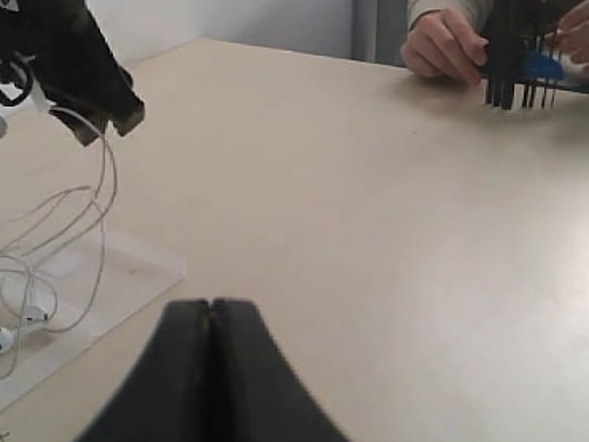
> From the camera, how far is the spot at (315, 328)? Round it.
51 cm.
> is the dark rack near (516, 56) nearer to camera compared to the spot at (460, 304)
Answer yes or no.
No.
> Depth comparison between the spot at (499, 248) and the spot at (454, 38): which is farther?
The spot at (454, 38).
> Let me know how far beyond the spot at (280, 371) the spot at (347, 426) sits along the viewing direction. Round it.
34 cm.
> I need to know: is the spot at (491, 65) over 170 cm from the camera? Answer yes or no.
No.
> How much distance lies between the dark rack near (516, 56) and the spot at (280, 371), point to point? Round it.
82 cm.
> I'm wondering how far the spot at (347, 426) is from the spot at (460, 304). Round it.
14 cm.
